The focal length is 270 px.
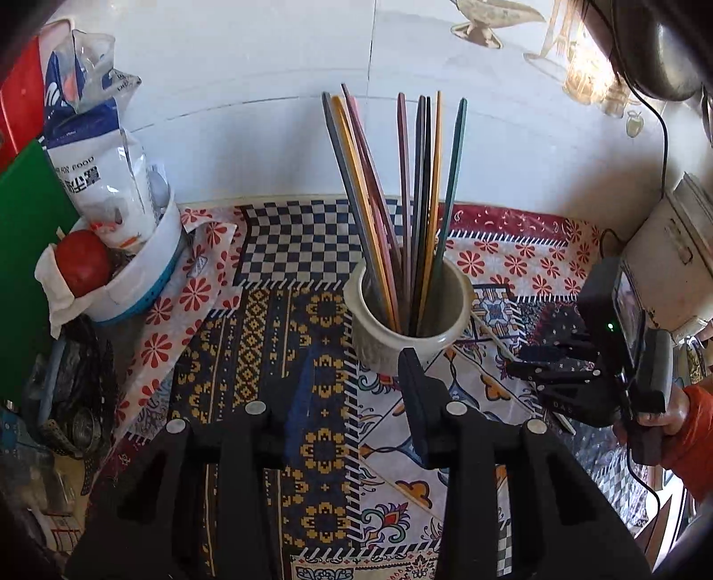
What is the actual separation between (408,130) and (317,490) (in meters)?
0.36

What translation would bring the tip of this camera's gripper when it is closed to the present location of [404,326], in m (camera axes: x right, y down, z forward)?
(0.039, -0.002, 0.094)

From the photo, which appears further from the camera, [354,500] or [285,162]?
[285,162]

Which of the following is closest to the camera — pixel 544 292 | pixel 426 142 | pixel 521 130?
pixel 426 142

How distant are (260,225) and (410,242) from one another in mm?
219

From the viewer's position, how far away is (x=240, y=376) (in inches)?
9.42

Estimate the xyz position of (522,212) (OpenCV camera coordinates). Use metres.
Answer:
(0.241, -0.109, 0.336)

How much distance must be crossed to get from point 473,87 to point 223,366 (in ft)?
1.24

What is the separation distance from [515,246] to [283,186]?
334mm

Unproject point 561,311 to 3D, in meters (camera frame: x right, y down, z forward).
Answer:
(0.282, 0.033, 0.300)

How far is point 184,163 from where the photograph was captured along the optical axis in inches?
10.19

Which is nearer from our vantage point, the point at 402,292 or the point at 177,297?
the point at 402,292

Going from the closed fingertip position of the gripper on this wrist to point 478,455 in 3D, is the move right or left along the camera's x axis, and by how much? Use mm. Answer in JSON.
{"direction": "right", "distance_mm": 31}

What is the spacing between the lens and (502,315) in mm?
293

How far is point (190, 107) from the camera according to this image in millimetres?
202

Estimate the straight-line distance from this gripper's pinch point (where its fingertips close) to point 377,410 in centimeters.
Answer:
12.8

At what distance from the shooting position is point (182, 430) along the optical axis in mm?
64

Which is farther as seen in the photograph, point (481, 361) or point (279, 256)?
point (279, 256)

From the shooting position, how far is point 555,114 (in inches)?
8.20

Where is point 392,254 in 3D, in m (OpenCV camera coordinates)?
(0.027, -0.025, 0.207)

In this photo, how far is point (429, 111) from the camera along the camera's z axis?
16.8 cm

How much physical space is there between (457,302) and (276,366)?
17.4 cm

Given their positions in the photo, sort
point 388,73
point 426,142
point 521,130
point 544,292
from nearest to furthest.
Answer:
point 426,142 < point 388,73 < point 521,130 < point 544,292

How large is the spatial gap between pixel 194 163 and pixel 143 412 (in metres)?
0.29

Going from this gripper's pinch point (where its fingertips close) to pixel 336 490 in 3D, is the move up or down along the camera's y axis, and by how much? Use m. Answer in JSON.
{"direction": "down", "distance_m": 0.140}

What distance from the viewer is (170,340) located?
220 millimetres

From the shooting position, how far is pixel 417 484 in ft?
0.64
